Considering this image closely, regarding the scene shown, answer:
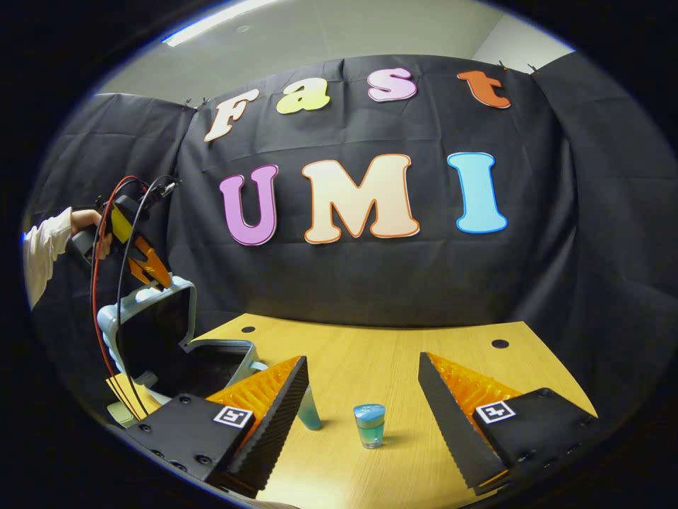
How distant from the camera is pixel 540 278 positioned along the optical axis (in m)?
0.539

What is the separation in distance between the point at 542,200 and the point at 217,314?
1403 mm

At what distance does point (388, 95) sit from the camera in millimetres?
658

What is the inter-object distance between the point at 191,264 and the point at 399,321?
92.2cm

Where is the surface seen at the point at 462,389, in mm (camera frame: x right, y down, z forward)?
(60, 78, 82)

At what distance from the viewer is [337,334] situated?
0.682 meters

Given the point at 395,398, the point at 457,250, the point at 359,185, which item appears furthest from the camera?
the point at 359,185

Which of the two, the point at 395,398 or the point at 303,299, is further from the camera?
the point at 303,299

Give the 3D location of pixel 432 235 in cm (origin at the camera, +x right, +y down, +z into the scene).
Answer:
(27.7, -6.5, 62.6)

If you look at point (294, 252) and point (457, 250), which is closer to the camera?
point (457, 250)

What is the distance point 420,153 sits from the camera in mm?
639

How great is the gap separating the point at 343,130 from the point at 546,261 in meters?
0.883

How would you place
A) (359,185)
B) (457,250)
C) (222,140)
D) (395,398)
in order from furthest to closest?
(222,140) > (359,185) > (457,250) > (395,398)

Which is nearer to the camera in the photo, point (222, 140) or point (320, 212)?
point (320, 212)

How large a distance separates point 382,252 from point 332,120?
22.70 inches

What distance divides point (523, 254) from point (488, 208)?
20.8 centimetres

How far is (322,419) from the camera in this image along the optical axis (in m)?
0.327

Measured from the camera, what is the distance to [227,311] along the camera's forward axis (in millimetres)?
880

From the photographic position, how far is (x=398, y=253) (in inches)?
25.69

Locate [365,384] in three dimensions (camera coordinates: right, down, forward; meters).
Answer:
(0.053, 0.335, 0.430)

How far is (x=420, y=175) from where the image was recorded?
64.0 centimetres

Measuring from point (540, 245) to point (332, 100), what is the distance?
0.976 meters

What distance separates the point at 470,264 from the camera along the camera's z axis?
1.964 ft
